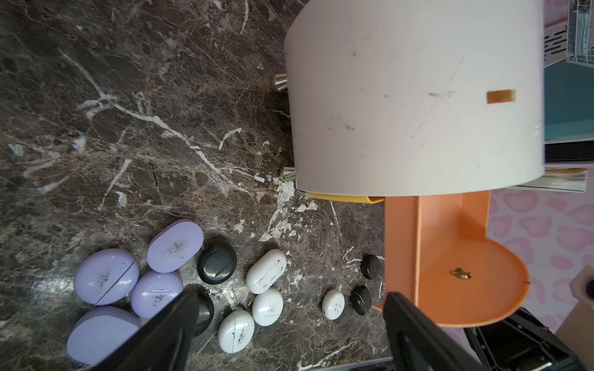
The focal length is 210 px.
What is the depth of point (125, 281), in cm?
20.7
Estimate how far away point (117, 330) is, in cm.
20.2
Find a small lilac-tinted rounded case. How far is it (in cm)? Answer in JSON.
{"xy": [106, 276], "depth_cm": 19.8}
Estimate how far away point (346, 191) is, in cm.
17.6
